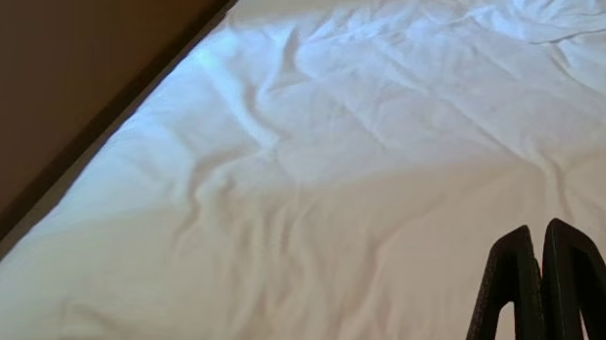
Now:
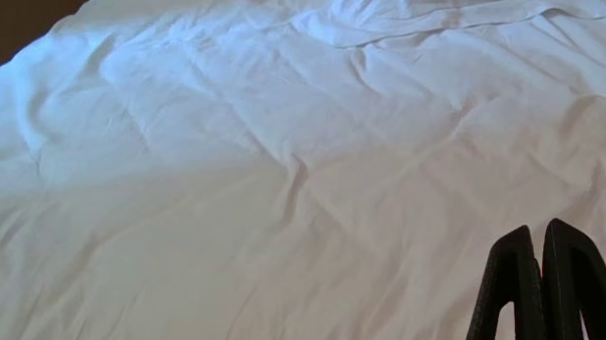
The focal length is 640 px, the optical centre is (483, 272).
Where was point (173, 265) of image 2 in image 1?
[471, 266]
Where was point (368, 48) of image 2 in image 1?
[563, 44]
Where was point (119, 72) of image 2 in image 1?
[317, 66]
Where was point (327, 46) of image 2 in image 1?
[520, 42]
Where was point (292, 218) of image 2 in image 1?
[576, 217]
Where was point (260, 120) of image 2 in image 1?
[491, 116]
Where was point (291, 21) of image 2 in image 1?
[471, 16]
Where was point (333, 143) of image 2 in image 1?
[579, 140]
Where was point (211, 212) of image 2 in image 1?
[487, 211]
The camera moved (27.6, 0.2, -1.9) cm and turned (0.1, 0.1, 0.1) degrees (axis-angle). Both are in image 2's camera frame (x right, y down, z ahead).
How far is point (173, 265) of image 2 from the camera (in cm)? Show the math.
Match in image 1: (471, 266)
Lens distortion: small
Corrected for the turn = (471, 266) rotated by (-0.1, -0.1, -0.1) degrees = (470, 267)
Parallax in x = 470 − 173 = 297 px
Pixels from centre = 470 − 483 = -13 px
Depth = (focal length × move right − pixels from centre × move ahead) ÷ parallax = (640 × 27.6 − (-13) × (-1.9)) ÷ 297 = (17664 − 24.7) ÷ 297 = 17639.3 ÷ 297 = 59.4 cm
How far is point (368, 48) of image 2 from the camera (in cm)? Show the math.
Match in image 1: (563, 44)
Lens distortion: small
Corrected for the turn = (563, 44) rotated by (-0.1, -0.1, -0.1) degrees = (561, 45)
Parallax in x = 561 − 368 = 193 px
Pixels from centre = 561 − 483 = 78 px
Depth = (focal length × move right − pixels from centre × move ahead) ÷ parallax = (640 × 27.6 − 78 × (-1.9)) ÷ 193 = (17664 − (-148.2)) ÷ 193 = 17812.2 ÷ 193 = 92.3 cm
